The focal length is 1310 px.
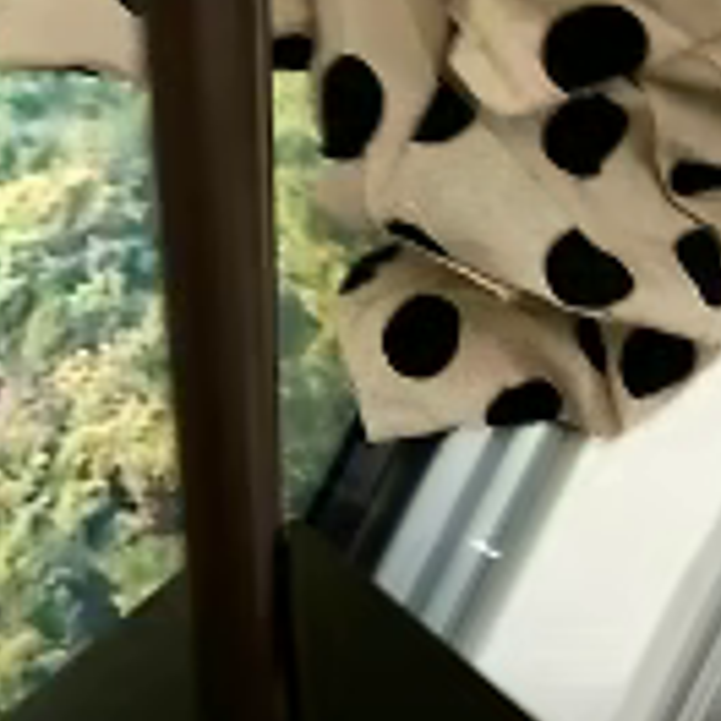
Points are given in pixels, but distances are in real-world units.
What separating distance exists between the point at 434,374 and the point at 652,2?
123 millimetres

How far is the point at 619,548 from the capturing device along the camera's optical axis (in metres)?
0.451

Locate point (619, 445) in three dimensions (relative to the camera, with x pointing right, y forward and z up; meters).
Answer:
(0.085, 0.445, -0.028)

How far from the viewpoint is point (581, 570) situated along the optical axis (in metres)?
0.446

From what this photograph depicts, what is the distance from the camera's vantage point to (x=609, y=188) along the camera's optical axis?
39.4 cm

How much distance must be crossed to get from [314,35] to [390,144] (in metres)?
0.040

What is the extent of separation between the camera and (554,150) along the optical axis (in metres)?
0.387

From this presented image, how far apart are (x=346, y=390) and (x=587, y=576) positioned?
0.360 ft

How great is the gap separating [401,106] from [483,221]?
4.0 centimetres

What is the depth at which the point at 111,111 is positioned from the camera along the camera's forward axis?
366mm

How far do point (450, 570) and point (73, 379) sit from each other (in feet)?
0.455

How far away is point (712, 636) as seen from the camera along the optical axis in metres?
0.464

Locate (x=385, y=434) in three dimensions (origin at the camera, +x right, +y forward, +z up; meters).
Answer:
(0.007, 0.405, -0.023)

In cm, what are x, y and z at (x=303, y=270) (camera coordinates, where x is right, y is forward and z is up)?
(-1.7, 39.4, 2.7)

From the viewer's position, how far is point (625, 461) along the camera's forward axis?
0.447m

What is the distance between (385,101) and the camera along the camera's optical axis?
37.2 centimetres

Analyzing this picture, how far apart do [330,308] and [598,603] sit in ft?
0.463

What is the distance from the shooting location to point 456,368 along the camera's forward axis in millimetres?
405
